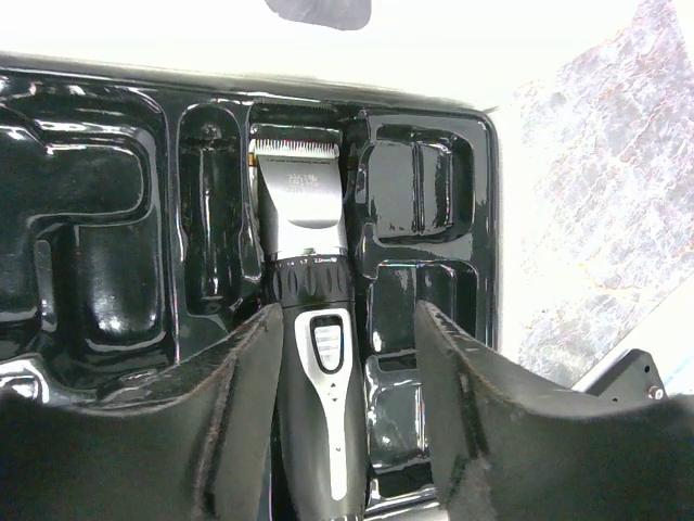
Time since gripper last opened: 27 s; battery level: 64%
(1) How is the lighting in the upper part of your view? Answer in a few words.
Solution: Very bright and overexposed
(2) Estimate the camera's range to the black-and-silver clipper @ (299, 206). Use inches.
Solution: Approximately 7.1 inches
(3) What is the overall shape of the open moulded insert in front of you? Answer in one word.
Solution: Rectangular
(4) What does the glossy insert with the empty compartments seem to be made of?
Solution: It seems to be made of shiny moulded plastic.
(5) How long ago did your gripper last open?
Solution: Your gripper last opened 27 seconds ago.
